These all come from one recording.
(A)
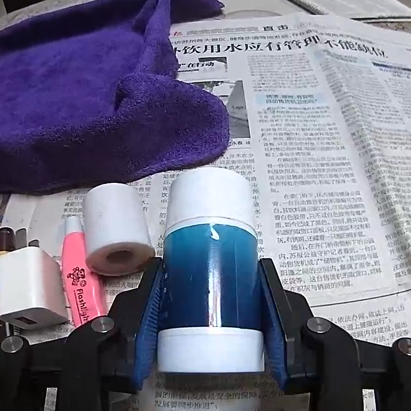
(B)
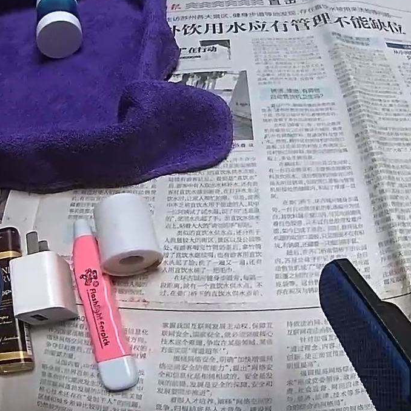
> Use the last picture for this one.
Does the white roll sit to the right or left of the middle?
left
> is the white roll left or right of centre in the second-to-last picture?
left
